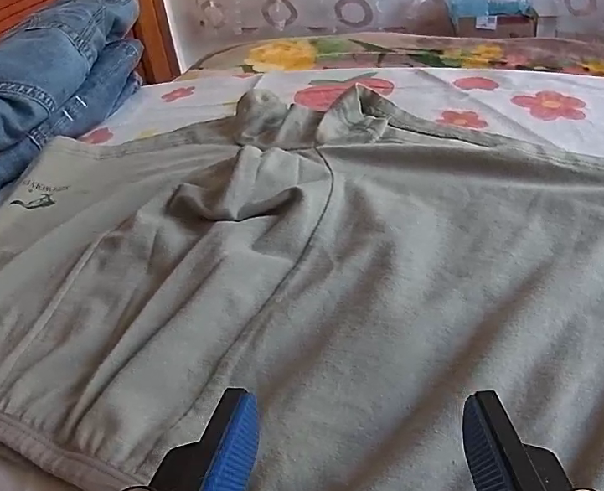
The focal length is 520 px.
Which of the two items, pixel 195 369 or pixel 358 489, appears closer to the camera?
pixel 358 489

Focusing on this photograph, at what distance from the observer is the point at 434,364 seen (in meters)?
0.175

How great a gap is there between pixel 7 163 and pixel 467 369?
40.1 centimetres

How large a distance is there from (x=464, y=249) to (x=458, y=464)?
10.6cm

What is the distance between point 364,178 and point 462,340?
0.125m

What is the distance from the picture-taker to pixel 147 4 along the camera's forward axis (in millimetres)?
2105

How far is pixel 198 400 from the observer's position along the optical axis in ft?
0.596

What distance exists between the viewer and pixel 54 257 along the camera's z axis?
0.927ft

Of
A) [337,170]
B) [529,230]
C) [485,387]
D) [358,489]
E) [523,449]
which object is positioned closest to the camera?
[523,449]

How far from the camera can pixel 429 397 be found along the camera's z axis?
0.537 ft

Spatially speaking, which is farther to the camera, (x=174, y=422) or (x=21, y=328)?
(x=21, y=328)

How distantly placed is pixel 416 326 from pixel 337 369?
0.035 metres

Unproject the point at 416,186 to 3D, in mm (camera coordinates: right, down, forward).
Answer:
(60, -31, 267)

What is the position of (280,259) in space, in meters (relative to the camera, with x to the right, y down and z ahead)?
(-0.010, 0.006, 0.237)

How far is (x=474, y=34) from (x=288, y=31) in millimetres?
846

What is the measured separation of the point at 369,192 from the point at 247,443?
0.181 m

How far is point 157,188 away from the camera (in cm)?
32.4

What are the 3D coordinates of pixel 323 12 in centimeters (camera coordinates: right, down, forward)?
(7.3, -99.3, 206.9)

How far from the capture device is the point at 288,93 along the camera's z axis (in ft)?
1.408

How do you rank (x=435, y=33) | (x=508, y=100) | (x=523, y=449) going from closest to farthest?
(x=523, y=449) < (x=508, y=100) < (x=435, y=33)

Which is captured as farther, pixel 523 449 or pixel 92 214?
pixel 92 214

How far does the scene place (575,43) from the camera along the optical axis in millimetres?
1240

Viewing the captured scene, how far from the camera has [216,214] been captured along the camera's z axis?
0.269m
